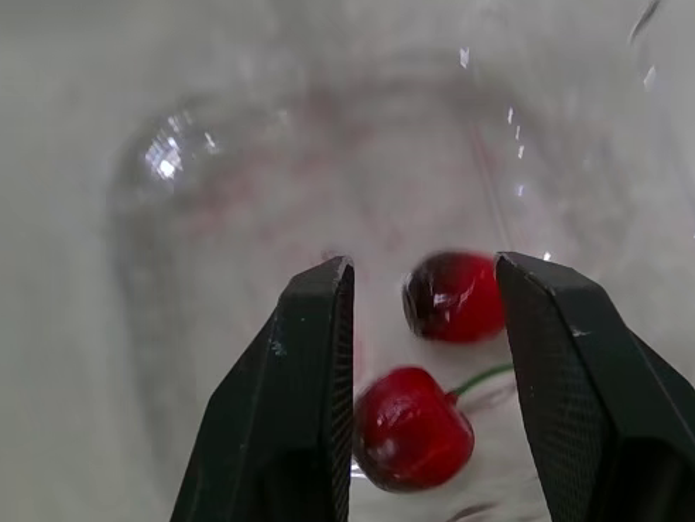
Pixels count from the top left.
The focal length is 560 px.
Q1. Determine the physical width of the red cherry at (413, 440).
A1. Approx. 2.8 centimetres

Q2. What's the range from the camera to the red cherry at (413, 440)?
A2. Approx. 13.5 centimetres

